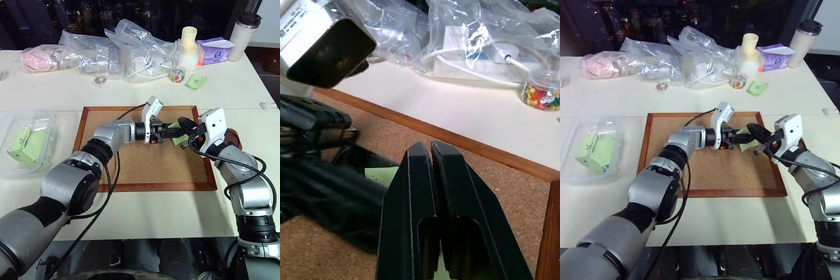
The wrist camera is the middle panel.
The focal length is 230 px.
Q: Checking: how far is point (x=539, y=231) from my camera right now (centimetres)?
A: About 18 centimetres.
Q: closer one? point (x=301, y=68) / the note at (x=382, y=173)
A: Point (x=301, y=68), I think.
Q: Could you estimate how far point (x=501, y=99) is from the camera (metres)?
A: About 0.36 metres from the camera.
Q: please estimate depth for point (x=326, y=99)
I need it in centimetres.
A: Close to 30 centimetres.
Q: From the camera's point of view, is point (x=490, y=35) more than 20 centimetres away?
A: yes
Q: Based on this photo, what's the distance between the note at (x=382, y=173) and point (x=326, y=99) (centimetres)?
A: Just about 21 centimetres.
